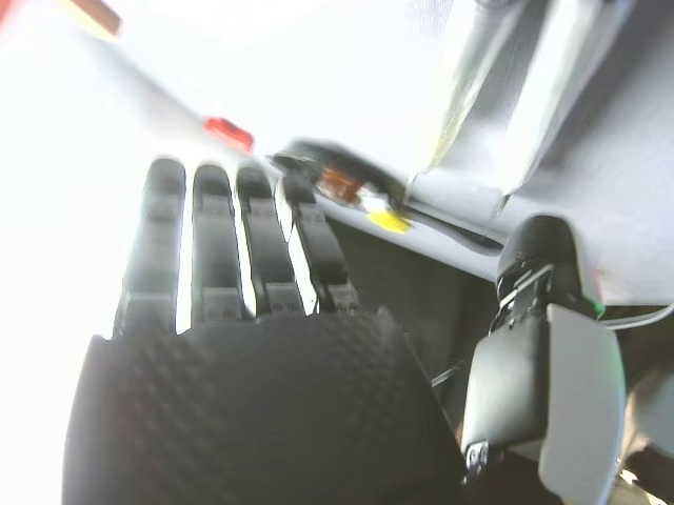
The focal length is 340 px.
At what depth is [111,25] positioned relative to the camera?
0.21 m

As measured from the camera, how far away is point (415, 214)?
38.1cm
